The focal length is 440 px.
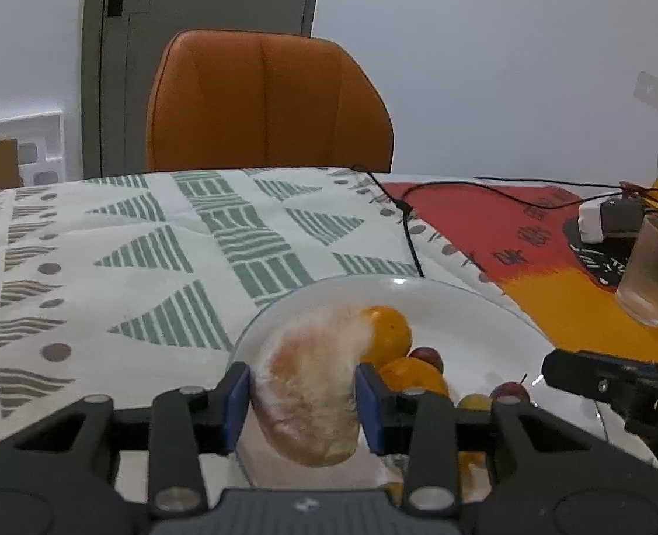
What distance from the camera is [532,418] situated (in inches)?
3.37

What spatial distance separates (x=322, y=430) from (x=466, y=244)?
370mm

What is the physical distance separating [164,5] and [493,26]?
1.12 meters

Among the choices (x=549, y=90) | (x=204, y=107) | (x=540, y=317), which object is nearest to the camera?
(x=540, y=317)

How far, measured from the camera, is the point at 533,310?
370 mm

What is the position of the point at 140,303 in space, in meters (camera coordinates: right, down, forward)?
(-0.127, 0.024, 0.273)

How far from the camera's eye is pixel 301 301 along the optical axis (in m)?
0.25

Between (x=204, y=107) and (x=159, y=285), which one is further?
(x=204, y=107)

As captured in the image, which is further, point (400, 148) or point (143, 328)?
point (400, 148)

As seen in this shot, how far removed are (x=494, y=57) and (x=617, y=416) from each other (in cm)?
91.0

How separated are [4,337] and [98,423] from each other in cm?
20.4

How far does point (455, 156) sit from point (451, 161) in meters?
0.02

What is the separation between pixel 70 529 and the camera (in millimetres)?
45

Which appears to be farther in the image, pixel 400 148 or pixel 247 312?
pixel 400 148

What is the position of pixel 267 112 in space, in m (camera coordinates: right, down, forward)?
(-0.112, -0.285, 0.760)

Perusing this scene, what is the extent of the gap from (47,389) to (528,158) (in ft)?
3.15

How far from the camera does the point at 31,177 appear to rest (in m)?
1.32

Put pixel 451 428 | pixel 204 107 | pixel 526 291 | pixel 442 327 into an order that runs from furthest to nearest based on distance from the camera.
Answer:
pixel 204 107, pixel 526 291, pixel 442 327, pixel 451 428

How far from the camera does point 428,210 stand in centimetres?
51.7

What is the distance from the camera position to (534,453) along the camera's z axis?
69mm

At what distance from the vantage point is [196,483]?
2.45 inches

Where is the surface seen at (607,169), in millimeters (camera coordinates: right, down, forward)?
(547, -190, 707)

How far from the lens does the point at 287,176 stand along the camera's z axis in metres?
0.51
